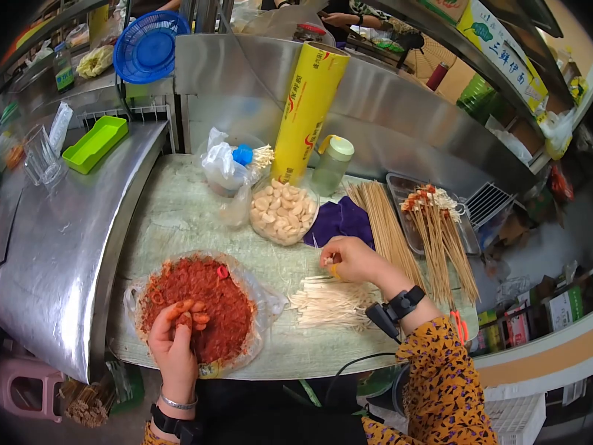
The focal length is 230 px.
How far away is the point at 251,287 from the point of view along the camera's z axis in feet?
1.20

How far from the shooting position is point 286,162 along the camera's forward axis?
0.51 m

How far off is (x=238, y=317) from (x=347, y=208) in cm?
37.8

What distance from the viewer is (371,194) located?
0.62 metres

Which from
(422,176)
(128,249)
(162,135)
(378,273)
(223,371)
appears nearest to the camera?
(223,371)

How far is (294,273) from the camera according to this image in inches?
18.38

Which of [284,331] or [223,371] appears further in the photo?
[284,331]

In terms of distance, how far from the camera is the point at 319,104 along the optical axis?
0.38m

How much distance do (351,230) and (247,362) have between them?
0.38 m

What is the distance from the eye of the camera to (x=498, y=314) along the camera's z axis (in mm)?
1197

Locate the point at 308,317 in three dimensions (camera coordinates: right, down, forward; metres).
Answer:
(0.023, 0.182, 0.413)

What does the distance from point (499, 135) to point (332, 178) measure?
0.80m

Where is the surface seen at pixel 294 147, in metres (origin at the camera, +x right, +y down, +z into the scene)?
(-0.005, -0.159, 0.470)

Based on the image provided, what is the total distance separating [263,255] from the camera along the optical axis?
47.2 cm

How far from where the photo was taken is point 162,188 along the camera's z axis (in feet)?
1.62

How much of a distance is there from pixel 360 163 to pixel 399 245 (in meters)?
0.32

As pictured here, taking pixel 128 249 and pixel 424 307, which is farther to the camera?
pixel 128 249

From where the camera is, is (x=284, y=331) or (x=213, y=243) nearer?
(x=284, y=331)

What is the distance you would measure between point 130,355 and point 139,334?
8.2 centimetres

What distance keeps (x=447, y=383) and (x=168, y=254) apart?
54.1cm

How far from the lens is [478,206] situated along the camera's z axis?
2.887 ft

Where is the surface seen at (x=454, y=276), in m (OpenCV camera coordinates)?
(0.508, 0.166, 0.591)

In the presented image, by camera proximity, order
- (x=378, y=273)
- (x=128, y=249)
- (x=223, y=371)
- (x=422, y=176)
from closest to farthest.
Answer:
(x=223, y=371), (x=378, y=273), (x=128, y=249), (x=422, y=176)
